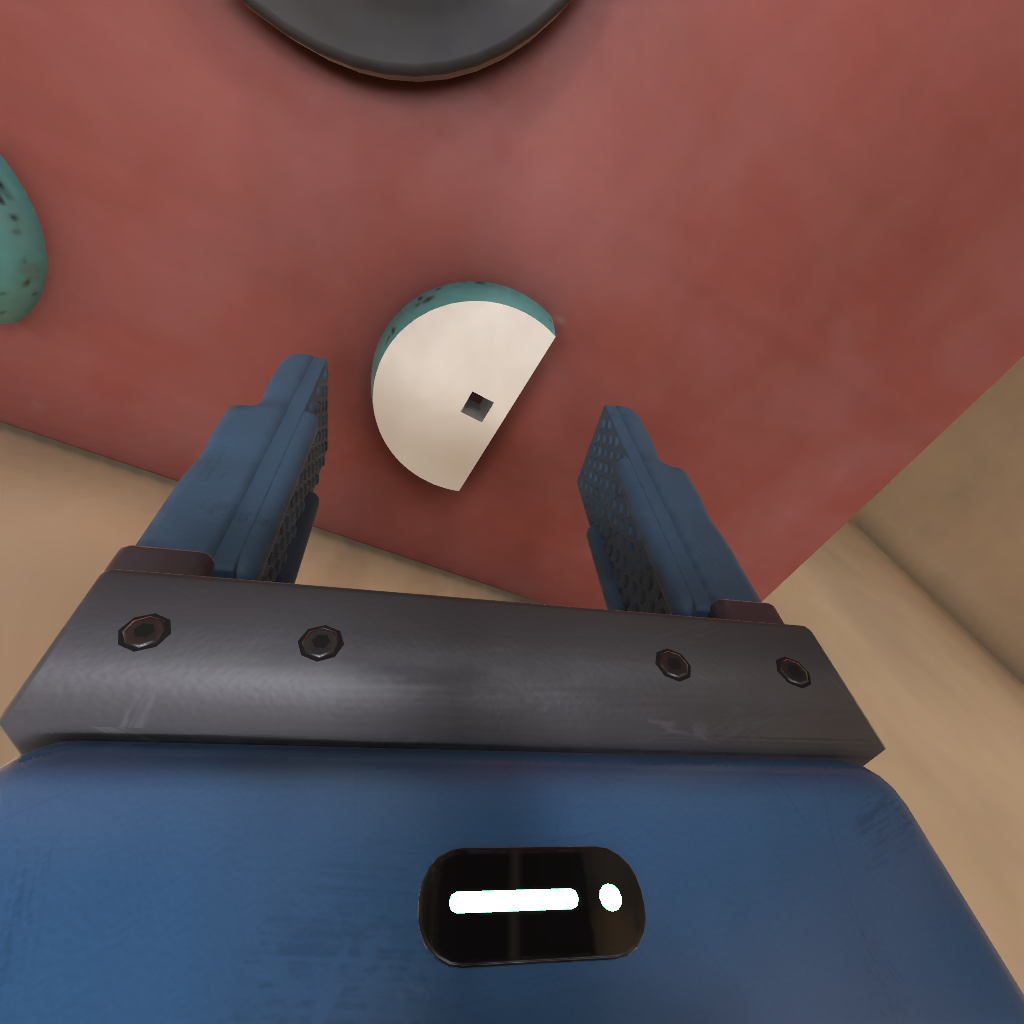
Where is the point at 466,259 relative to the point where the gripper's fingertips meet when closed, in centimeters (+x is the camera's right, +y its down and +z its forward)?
(-0.3, -6.9, 4.5)

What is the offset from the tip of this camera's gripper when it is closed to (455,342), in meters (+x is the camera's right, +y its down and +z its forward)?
(-0.007, -0.038, 0.044)

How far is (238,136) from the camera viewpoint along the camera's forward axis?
0.168 meters

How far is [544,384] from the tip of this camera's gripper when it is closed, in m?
0.087

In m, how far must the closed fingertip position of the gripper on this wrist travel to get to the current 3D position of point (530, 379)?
0.084

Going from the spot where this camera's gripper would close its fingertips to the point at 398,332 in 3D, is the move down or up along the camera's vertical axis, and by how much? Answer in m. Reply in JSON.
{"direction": "up", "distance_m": 0.040}

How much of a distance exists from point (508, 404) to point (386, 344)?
5.1 cm

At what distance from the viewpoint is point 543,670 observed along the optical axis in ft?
0.207

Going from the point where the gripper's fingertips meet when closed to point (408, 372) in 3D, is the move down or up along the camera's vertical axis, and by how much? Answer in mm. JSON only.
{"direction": "up", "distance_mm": 28}

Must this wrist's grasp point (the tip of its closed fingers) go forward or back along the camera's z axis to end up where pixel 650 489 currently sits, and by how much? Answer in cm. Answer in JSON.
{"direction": "back", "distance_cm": 3.2}

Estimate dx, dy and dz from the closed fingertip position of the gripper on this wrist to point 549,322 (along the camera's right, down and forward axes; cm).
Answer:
(2.8, -4.8, 5.0)

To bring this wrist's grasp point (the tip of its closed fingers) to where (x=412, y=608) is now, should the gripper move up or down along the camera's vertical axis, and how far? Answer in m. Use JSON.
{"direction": "down", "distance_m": 0.036}

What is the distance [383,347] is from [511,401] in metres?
0.052

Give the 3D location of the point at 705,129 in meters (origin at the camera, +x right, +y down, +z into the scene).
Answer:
(0.066, -0.130, 0.180)

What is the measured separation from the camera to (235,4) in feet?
0.496

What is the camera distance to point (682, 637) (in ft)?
0.236

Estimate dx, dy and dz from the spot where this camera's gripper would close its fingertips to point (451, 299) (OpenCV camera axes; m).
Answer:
(-0.008, -0.051, 0.038)

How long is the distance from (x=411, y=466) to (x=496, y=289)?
3.06 inches

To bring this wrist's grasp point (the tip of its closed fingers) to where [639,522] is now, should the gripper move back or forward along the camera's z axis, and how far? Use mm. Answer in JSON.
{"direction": "back", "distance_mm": 39}

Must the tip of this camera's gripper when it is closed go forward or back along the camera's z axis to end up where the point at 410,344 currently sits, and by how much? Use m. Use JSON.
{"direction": "forward", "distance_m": 0.042}
